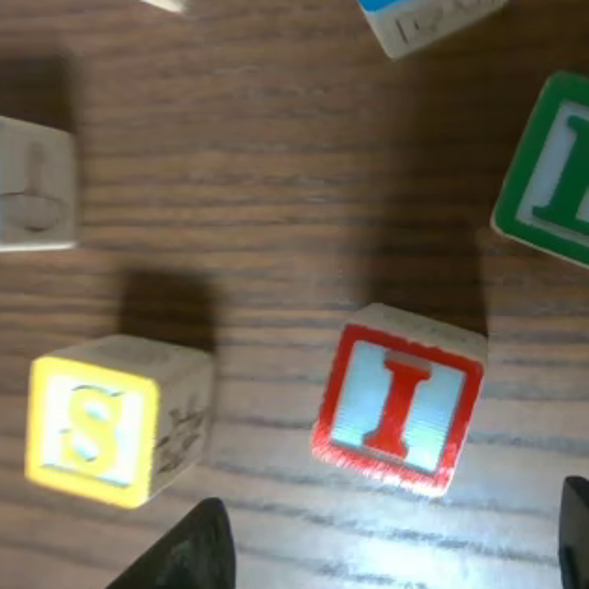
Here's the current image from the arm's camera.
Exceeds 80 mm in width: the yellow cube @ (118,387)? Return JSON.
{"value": false}
